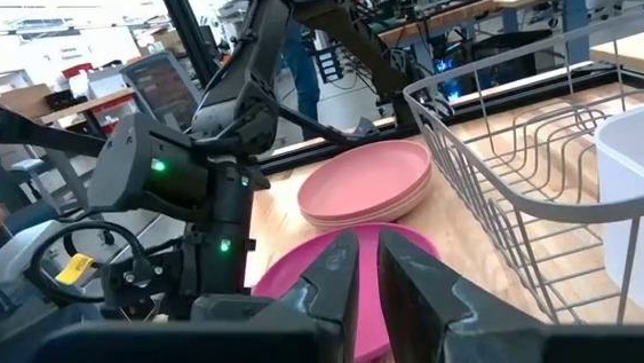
Guess how far the point at (60, 178) is from the lens. [centimetres]
=> 287 centimeters
Is the point at (73, 203) in front of the point at (413, 326), as seen from the camera?
=> no
How do the point at (165, 64) and the point at (356, 192) compare, which is closer to the camera?
=> the point at (356, 192)
